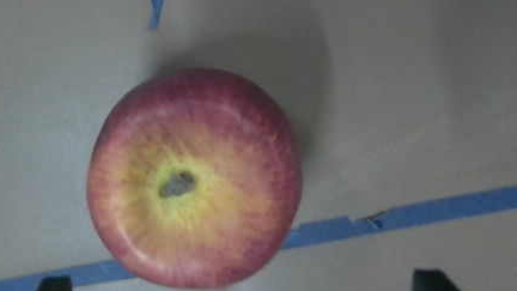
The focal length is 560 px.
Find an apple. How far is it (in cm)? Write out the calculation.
Position in the image: (193, 186)
Opposite edges: (194, 70), (194, 288)
Apparent span = 288 - 70 = 218 px
Actual span: about 6.8 cm
Depth = focal length * actual span / apparent span = 560 * 6.8 / 218 = 17.5 cm
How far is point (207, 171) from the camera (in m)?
0.16
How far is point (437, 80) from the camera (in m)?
0.21
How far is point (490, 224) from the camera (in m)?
0.21
